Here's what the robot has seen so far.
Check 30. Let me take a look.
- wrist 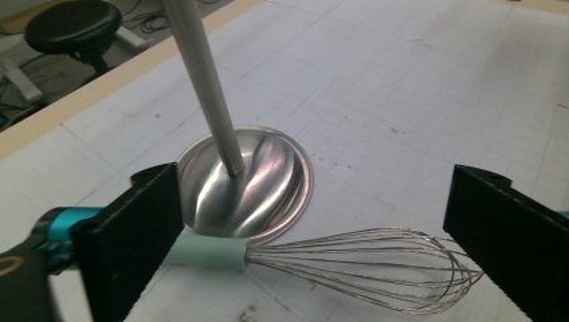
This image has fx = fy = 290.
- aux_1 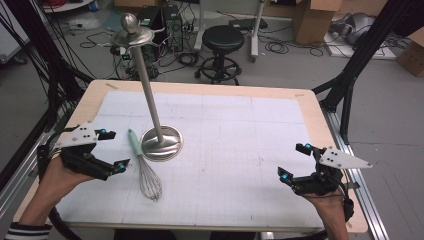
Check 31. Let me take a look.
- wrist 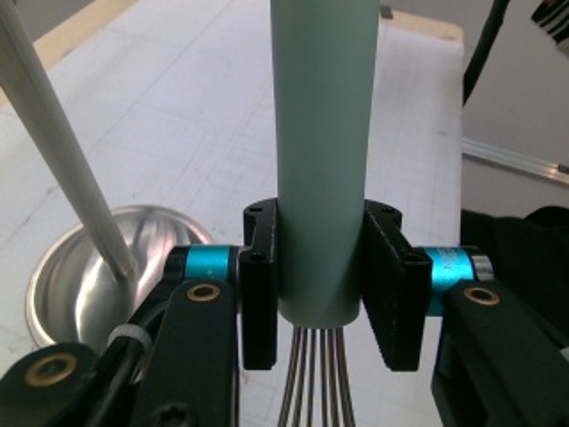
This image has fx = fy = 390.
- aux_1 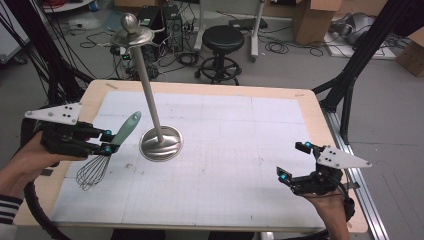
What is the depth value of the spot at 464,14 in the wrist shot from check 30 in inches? roughly 19.1 in
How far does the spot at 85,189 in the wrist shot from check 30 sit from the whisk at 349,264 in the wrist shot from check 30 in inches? roughly 10.5 in
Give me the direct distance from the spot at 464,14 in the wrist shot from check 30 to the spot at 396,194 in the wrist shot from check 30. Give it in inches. roughly 15.8 in
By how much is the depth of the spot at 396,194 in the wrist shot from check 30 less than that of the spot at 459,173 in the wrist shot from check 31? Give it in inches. 5.9 in
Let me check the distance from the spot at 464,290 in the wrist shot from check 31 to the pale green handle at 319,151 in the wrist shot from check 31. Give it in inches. roughly 1.6 in
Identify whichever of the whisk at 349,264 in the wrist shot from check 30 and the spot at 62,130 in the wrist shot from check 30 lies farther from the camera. the spot at 62,130 in the wrist shot from check 30
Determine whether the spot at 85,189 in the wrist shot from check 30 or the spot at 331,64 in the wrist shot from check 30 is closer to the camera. the spot at 85,189 in the wrist shot from check 30
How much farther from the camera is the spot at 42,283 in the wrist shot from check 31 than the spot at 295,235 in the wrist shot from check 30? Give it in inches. 1.6 in
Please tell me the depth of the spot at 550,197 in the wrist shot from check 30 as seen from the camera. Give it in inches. roughly 10.3 in
